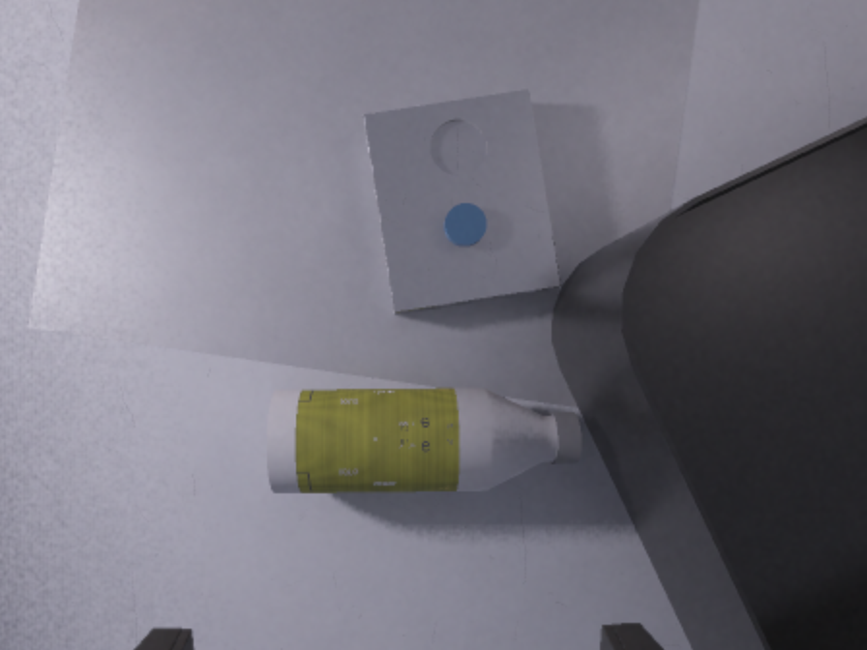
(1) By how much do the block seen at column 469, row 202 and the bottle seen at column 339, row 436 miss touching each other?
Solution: approximately 0.045 m
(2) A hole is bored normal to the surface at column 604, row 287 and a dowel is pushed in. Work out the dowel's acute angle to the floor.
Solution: approximately 0°
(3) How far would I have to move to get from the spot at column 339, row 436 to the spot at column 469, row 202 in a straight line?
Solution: approximately 0.156 m
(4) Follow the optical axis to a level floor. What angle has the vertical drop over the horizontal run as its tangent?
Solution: approximately 85°
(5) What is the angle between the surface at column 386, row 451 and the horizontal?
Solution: approximately 6°
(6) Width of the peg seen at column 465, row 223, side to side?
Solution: approximately 0.024 m
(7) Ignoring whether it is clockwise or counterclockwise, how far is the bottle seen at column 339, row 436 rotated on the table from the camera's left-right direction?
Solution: approximately 1°
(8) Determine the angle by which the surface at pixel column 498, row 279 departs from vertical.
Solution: approximately 90°
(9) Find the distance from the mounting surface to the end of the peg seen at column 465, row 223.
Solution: approximately 0.007 m
